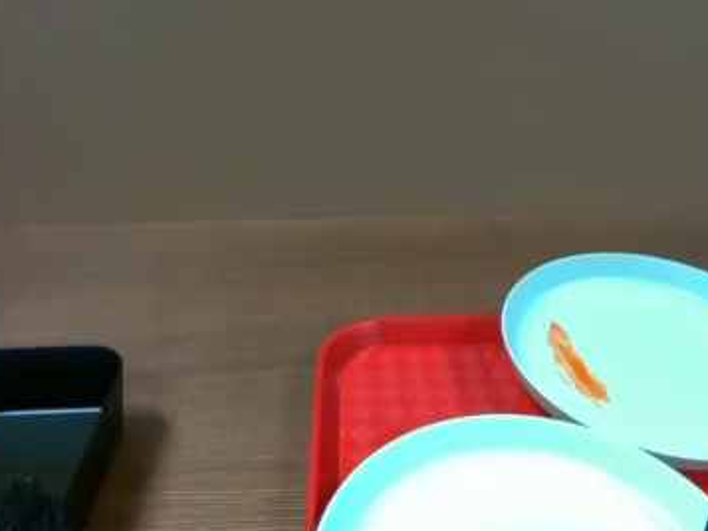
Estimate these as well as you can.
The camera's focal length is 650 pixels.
### Are the camera and the point at (70, 149) less than 130 cm apart?
Yes

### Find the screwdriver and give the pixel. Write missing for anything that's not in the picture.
missing

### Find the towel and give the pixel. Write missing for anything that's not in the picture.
missing

